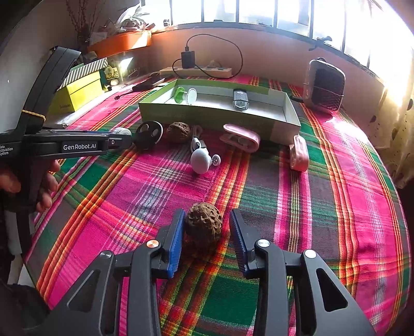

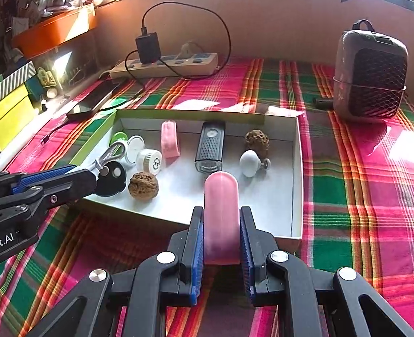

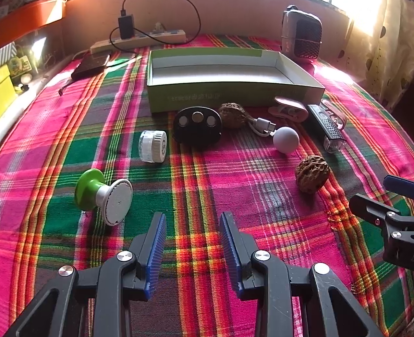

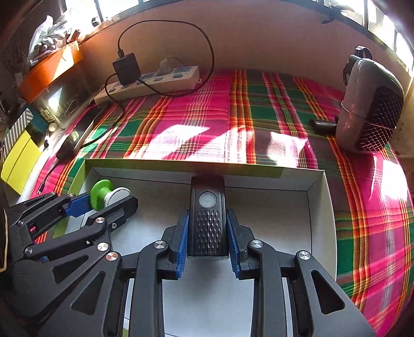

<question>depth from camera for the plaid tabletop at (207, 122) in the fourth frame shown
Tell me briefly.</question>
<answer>I'd say 0.205 metres.</answer>
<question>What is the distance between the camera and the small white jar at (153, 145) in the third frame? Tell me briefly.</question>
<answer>Depth: 0.155 metres.</answer>
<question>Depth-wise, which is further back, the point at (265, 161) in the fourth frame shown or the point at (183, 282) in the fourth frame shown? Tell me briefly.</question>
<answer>It would be the point at (265, 161) in the fourth frame shown.</answer>
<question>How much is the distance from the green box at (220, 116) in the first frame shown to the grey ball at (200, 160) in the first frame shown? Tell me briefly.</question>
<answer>I'd say 0.083 metres.</answer>
